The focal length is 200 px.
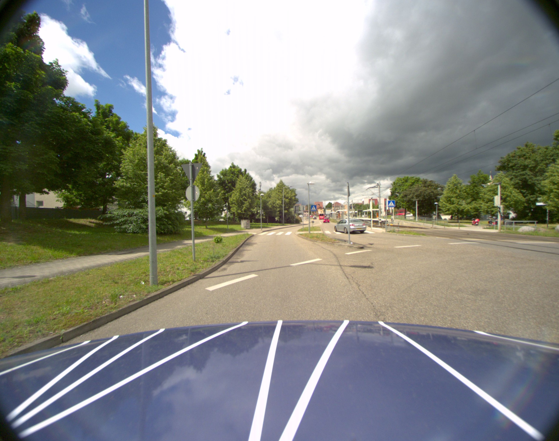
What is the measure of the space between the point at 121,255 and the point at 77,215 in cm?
2872

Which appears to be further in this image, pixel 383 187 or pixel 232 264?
pixel 383 187

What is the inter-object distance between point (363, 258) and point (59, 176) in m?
16.0

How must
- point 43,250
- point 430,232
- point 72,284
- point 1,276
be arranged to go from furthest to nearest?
point 430,232, point 43,250, point 1,276, point 72,284

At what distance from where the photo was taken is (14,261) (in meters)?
6.66

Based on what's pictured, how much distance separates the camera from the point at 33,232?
9.40 m

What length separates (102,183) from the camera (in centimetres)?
1812

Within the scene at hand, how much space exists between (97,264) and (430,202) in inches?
2157

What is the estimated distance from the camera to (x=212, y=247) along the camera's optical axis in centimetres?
1133

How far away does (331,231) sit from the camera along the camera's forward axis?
22.4 meters

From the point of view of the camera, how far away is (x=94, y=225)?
58.7ft

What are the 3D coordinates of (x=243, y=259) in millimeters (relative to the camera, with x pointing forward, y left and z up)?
(8942, 1676, -1665)

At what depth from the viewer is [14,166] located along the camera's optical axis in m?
7.92

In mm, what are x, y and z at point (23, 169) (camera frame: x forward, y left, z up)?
(7982, 10452, 2178)

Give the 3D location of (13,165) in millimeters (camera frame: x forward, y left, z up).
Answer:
(7774, 10579, 2280)

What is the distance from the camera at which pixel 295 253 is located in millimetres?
9694

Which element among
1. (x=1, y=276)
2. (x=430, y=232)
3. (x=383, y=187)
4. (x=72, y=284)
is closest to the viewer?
(x=72, y=284)

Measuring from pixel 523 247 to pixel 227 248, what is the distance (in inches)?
591

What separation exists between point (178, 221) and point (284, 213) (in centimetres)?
3376

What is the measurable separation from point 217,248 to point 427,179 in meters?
52.5

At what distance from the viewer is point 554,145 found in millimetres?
27912

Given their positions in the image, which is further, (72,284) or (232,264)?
(232,264)

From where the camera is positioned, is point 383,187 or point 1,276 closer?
point 1,276
